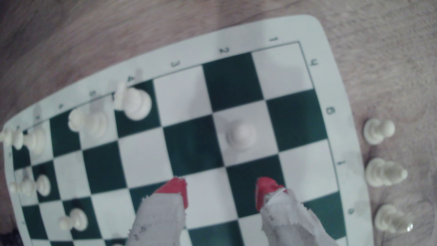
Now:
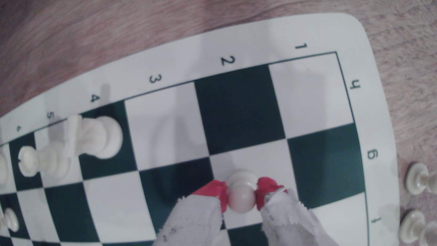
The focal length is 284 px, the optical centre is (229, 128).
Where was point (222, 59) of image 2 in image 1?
[220, 50]
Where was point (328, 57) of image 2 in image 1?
[292, 45]
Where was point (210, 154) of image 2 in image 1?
[213, 111]
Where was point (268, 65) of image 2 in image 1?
[251, 52]
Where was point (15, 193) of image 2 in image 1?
[51, 161]
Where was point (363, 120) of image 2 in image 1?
[321, 87]
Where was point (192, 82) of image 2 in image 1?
[201, 65]
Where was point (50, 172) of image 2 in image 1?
[91, 132]
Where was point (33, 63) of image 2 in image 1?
[75, 56]
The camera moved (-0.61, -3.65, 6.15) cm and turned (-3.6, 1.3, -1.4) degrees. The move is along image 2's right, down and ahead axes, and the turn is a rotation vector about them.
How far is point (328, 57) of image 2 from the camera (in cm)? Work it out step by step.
Same point in image 1: (292, 45)
Lens distortion: too large to triangulate
Depth ≈ 13.3 cm
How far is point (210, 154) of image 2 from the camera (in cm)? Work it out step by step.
Same point in image 1: (213, 111)
Lens distortion: small
Without the rotation = (213, 111) rotated by (3.6, -1.3, 1.4) degrees = (207, 92)
Parallax in y = 92 − 154 = -62 px
Pixels from centre = 92 − 128 = -36 px
Depth = (focal length × move down − pixels from centre × move ahead) ÷ parallax = (284 × (-3.65) − (-36) × 6.15) ÷ (-62) = (-1036.6 − (-221.4)) ÷ (-62) = -815.2 ÷ (-62) = 13.1 cm
